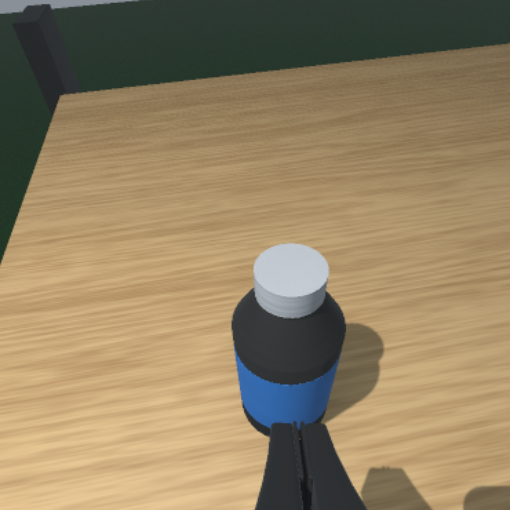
Query: Is point (215, 217) on the gripper's right or left side?
Result: left
Query: Point (405, 494) is on the left or the right of the end effector?
Result: right
Query: How far are you from the bottle located at (287, 338)? Measure from the fingertips. (Unit: millimetres) Number only.
Result: 58
Query: Say the depth of point (405, 494). (Unit: millimetres) Number only.
Result: 204
